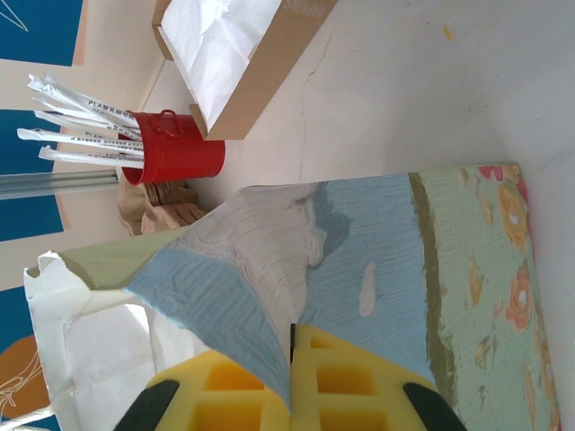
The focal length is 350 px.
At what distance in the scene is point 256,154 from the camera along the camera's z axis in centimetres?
44.6

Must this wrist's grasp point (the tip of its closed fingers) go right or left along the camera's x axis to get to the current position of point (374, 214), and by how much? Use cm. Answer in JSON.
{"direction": "right", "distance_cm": 3.3}

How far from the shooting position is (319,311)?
0.114 meters

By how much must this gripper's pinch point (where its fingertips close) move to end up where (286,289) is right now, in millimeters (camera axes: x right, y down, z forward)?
(-1, -14, 1)

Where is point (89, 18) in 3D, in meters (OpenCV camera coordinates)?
(-0.282, -0.283, 0.501)

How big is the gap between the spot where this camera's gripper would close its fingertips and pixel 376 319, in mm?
50

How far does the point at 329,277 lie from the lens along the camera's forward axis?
0.387 feet

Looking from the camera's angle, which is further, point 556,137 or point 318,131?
point 318,131

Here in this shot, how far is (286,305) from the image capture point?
9.1cm

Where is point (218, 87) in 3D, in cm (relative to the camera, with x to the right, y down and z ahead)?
(-7.6, -14.6, 40.1)

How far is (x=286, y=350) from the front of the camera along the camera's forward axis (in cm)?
7.2

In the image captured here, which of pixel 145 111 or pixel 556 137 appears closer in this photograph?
pixel 556 137

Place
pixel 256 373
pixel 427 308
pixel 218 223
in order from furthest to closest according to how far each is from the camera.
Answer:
pixel 427 308 > pixel 218 223 > pixel 256 373

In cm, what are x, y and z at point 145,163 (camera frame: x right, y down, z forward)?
(-17.1, -6.3, 42.7)

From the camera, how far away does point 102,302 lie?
155mm

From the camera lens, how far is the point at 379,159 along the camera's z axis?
31.3 cm

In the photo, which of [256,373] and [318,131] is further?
[318,131]

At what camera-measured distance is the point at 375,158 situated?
317mm

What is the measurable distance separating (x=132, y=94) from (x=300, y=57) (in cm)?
45.4

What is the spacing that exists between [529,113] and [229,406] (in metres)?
0.256

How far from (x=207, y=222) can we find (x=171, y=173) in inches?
16.07

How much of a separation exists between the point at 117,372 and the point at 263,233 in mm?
129

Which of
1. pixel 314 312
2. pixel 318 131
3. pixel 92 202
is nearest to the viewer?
pixel 314 312

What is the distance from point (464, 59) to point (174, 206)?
382 millimetres

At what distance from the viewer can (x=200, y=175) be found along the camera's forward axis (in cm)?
50.6

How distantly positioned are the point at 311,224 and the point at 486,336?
0.136 meters

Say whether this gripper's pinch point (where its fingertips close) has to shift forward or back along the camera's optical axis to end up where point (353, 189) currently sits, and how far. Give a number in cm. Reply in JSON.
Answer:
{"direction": "forward", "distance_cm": 3.7}
